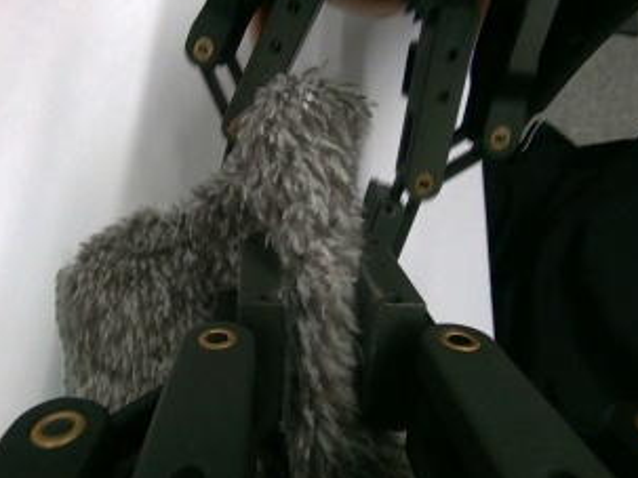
**the depth at the point at (45, 9)? Report lengths in m.**
0.196 metres

**Does the point at (249, 270) appear deeper in the image than the point at (182, 167)? Write 1 for yes and 0 for no.**
0

**Where along the depth axis is the point at (165, 295), counting from the camera? Report lengths in m.**
0.107 metres

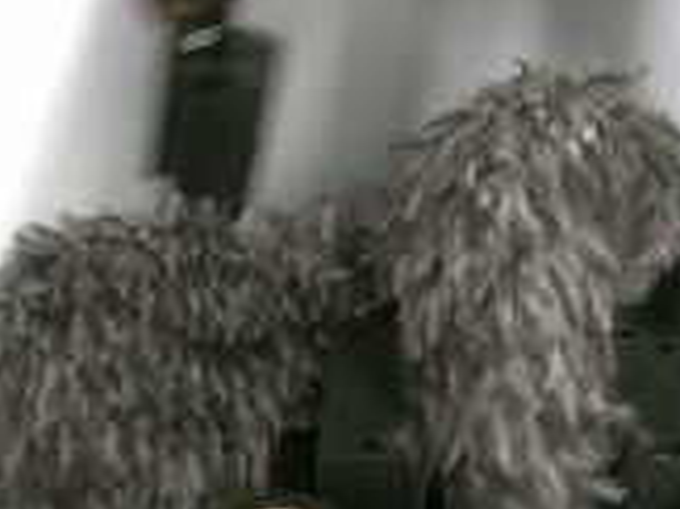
**the depth at the point at (344, 35)? Report lengths in m.**
0.182 metres

**Does the point at (189, 435) appear deeper in the image than the point at (47, 131)? Write 1 for yes and 0 for no.**
0

**Where along the depth axis is the point at (135, 306), counting from the camera? Report lengths in m.**
0.097 metres

